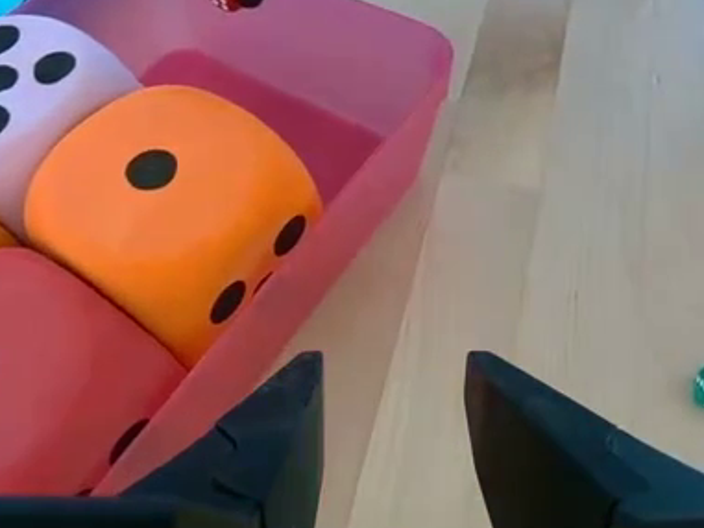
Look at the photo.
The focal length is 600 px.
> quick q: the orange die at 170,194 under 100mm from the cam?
Nope
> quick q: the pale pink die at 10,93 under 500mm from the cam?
Yep
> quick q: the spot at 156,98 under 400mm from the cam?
Yep
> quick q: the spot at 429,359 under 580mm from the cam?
Yep
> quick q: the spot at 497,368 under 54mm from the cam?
Nope
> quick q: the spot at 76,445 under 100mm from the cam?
Nope
